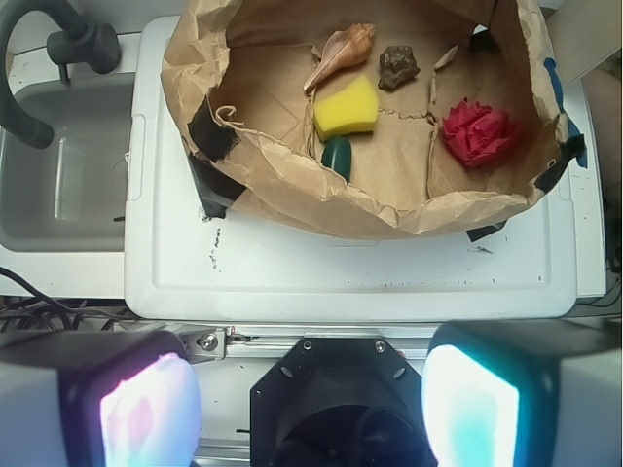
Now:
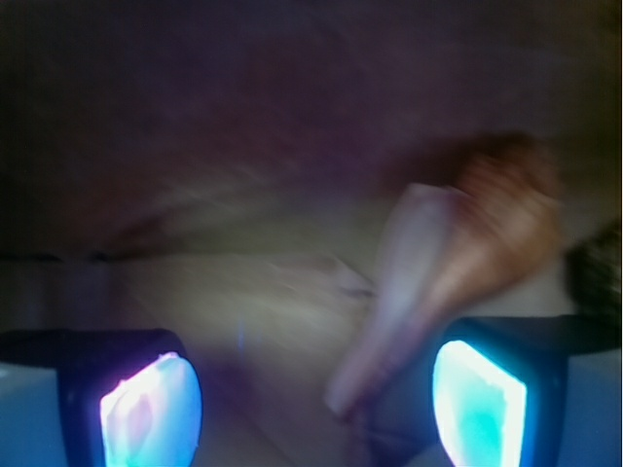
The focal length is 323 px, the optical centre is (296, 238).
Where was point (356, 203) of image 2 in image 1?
[319, 34]
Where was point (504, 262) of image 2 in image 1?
[355, 45]
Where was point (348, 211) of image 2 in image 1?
[316, 36]
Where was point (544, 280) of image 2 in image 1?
[372, 64]
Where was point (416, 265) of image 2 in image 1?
[333, 47]
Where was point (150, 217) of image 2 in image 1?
[248, 28]
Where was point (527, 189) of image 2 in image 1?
[363, 27]
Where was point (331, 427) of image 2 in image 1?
[302, 98]
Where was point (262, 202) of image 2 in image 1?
[288, 29]
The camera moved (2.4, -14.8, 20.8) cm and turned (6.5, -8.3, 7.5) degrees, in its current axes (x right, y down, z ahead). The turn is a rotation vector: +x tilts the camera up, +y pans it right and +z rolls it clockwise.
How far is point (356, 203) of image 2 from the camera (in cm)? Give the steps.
Same point in image 1: (319, 34)
Lens distortion: too large to triangulate
Depth ≈ 9.6 cm
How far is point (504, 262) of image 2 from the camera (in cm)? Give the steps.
Same point in image 1: (355, 45)
Lens distortion: too large to triangulate
Depth ≈ 6.9 cm
